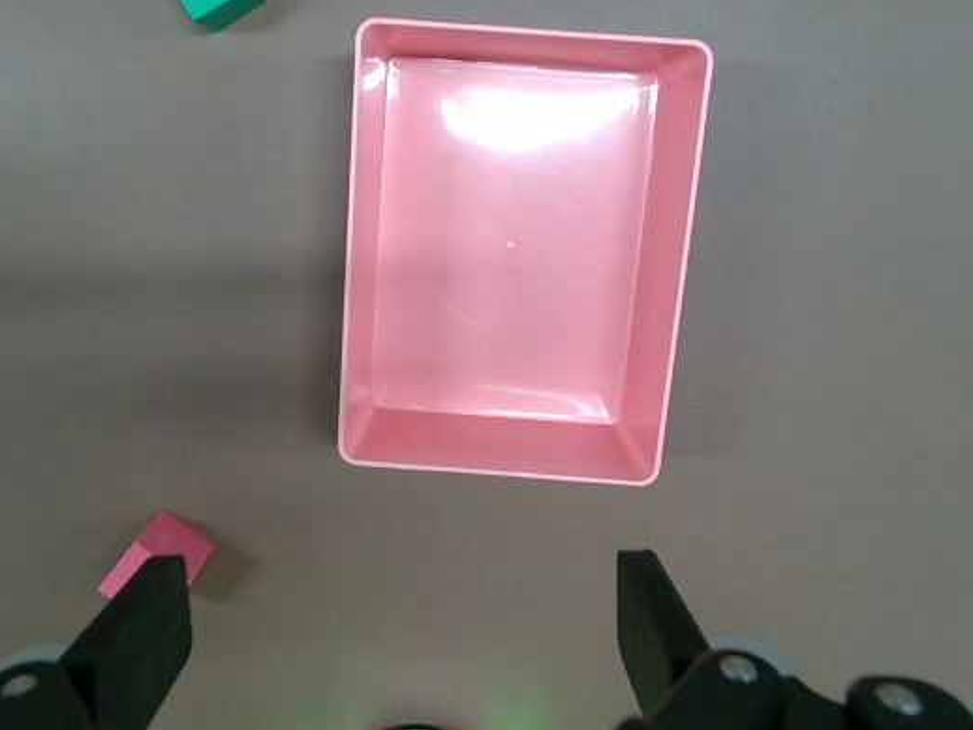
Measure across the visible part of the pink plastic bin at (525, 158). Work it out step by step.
Actual size ≈ 32.7 cm
Edges: (505, 473), (536, 31)
Size in pixels = √((536 - 505)² + (473 - 31)²) = 443 px
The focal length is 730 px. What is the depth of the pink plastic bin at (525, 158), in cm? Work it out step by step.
Distance = focal length · actual size / size in pixels = 730 · 32.7 / 443 = 53.9 cm
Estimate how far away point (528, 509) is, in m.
0.660
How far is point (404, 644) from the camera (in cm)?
69.2
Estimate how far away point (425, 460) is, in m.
0.556
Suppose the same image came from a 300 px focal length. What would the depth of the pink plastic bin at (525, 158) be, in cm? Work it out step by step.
Distance = focal length · actual size / size in pixels = 300 · 32.7 / 443 = 22.1 cm
